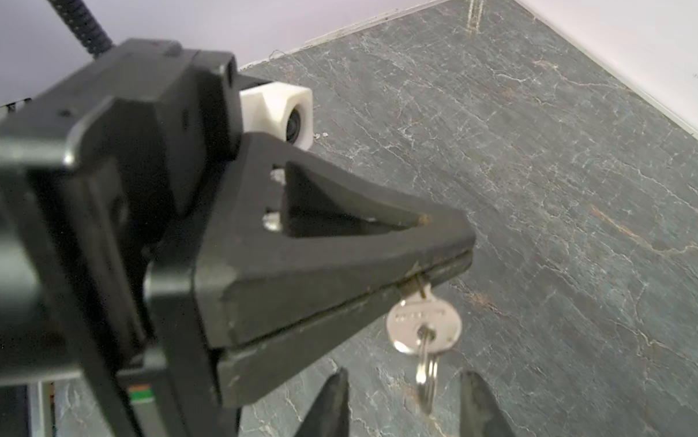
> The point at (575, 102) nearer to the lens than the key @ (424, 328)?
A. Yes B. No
B
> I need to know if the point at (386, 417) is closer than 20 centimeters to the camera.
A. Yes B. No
B
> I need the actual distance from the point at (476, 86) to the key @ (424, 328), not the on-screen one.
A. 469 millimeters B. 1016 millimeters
A
